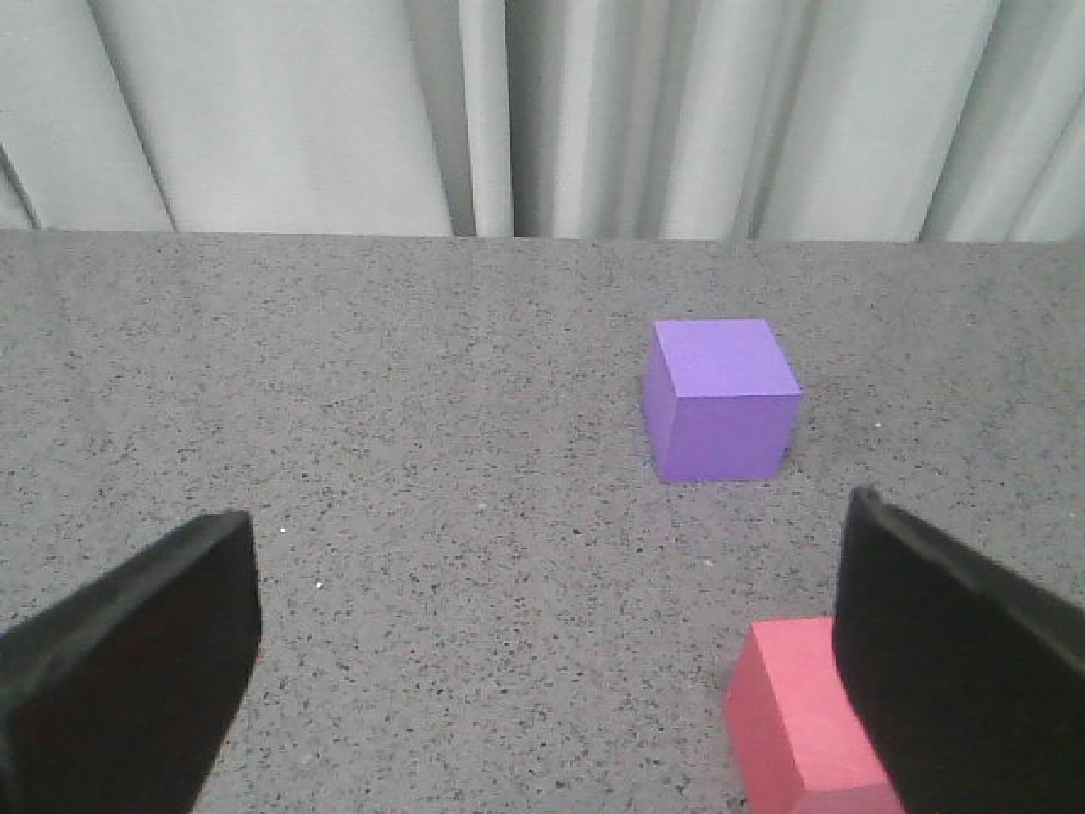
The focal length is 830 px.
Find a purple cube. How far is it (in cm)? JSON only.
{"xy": [721, 399], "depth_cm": 39.3}
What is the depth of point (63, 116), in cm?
53.6
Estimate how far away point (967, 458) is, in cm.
45.0
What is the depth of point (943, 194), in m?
0.625
